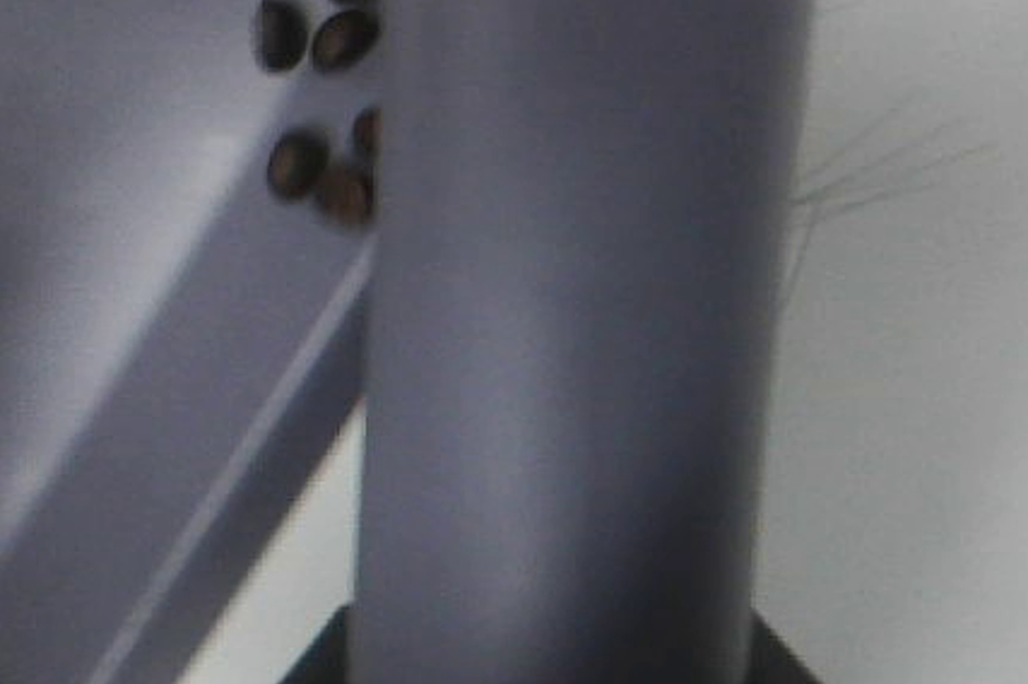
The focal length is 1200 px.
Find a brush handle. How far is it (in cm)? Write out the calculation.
Location: (586, 372)
Edge pixels: (367, 403), (761, 425)
Size in pixels = sqrt((761 - 367)^2 + (425 - 403)^2) = 395 px
Real size ≈ 3.0 cm
Depth = focal length * real size / size in pixels = 1200 * 3.0 / 395 = 9.1 cm
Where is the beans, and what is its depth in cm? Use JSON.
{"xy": [343, 37], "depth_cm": 15.9}
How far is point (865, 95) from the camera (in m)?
0.159
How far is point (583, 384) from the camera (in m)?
0.083
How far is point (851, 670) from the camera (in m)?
0.173
